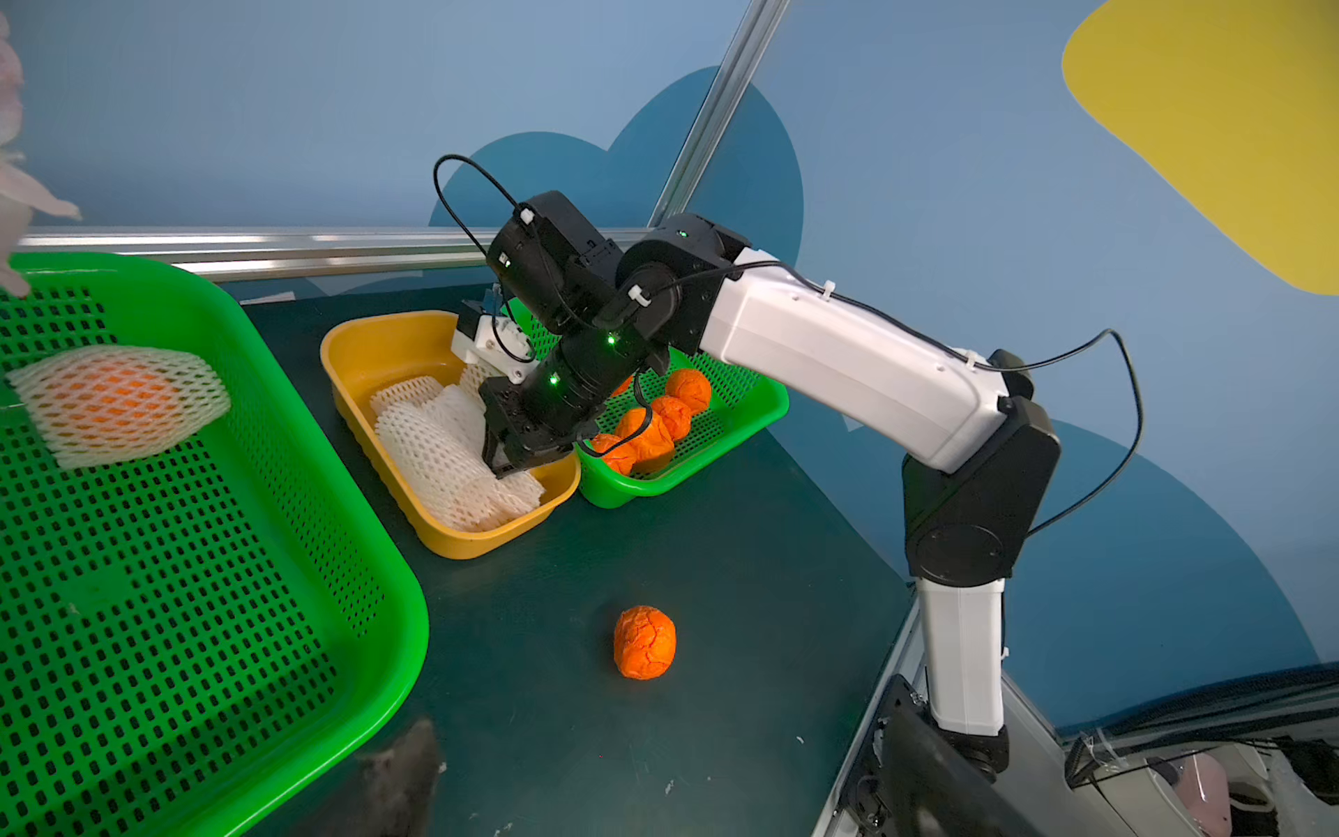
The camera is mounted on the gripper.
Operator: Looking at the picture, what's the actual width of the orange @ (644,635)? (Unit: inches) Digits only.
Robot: 2.2
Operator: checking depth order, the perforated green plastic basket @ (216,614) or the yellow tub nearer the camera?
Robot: perforated green plastic basket
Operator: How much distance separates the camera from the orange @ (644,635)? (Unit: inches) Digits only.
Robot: 16.6
